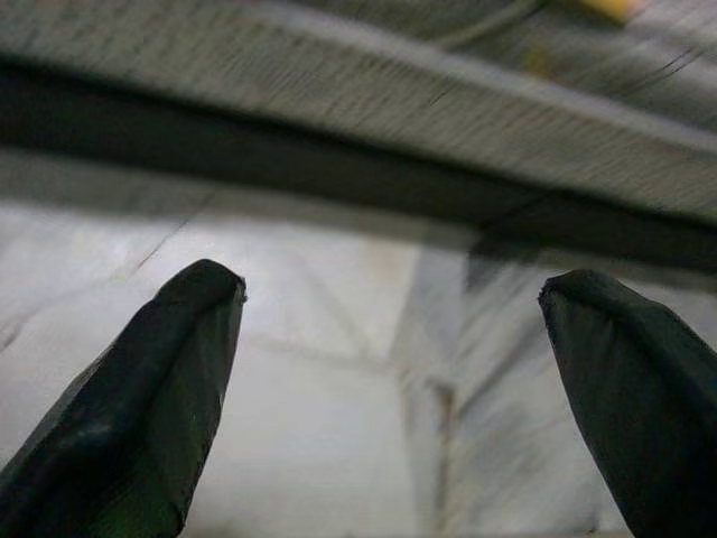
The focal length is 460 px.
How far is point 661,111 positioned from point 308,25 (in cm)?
32.2

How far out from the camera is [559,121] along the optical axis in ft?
1.424

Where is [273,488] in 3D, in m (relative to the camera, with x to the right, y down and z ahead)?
(-0.109, 0.292, 0.591)

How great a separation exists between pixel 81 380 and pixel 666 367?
7.9 cm

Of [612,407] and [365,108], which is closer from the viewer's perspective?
[612,407]

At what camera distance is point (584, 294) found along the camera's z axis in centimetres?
8.6

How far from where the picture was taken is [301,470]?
605 millimetres

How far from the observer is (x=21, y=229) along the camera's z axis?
544 millimetres

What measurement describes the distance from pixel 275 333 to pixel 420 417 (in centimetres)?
24.6

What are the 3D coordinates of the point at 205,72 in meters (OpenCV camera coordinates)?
(-0.134, -0.168, 0.402)

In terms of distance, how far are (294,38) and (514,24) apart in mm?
166

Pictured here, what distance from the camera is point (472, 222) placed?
2.521 ft

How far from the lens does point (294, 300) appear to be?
633 mm

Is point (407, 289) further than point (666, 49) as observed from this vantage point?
Yes

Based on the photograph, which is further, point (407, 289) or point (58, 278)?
point (407, 289)

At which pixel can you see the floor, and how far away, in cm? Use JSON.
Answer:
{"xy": [304, 337], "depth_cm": 63.0}

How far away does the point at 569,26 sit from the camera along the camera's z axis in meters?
0.337

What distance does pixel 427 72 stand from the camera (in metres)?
0.381
